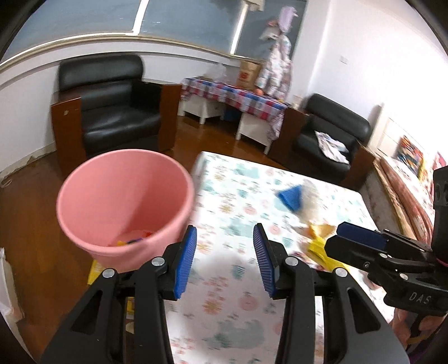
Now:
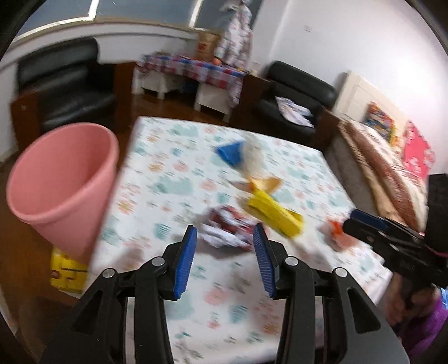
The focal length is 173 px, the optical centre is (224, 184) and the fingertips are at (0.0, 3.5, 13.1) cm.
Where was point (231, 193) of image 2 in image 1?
[293, 238]
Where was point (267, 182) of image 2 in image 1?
[322, 228]
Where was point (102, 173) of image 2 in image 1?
[183, 212]
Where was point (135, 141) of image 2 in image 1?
[204, 179]
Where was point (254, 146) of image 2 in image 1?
[313, 193]
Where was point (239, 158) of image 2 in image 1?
[299, 204]
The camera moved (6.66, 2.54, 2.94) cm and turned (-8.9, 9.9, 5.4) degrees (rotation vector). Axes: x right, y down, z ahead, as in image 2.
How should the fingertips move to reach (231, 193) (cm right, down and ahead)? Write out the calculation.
Same point in image 1: (293, 238)
Lens distortion: too large to triangulate
Depth by eye ≈ 27.5 cm
Right of the camera = (x − centre x) × depth ÷ focal length = (231 − 224) × 27.5 ÷ 173 = 1.1 cm
Down from the camera = (y − centre y) × depth ÷ focal length = (193 − 184) × 27.5 ÷ 173 = 1.4 cm
Offset = (right, down, depth) − fingertips = (1.1, 1.4, 27.5) − (0.0, 3.5, 13.1) = (1.1, -2.1, 14.4) cm
Between the fingers? no
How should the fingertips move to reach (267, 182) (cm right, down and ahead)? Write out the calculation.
Same point in image 1: (322, 228)
Lens distortion: too large to triangulate
Depth by eye ≈ 29.7 cm
Right of the camera = (x − centre x) × depth ÷ focal length = (267 − 224) × 29.7 ÷ 173 = 7.4 cm
Down from the camera = (y − centre y) × depth ÷ focal length = (182 − 184) × 29.7 ÷ 173 = -0.3 cm
Offset = (right, down, depth) − fingertips = (7.4, -0.3, 29.7) − (0.0, 3.5, 13.1) = (7.4, -3.8, 16.6) cm
Between the fingers? no
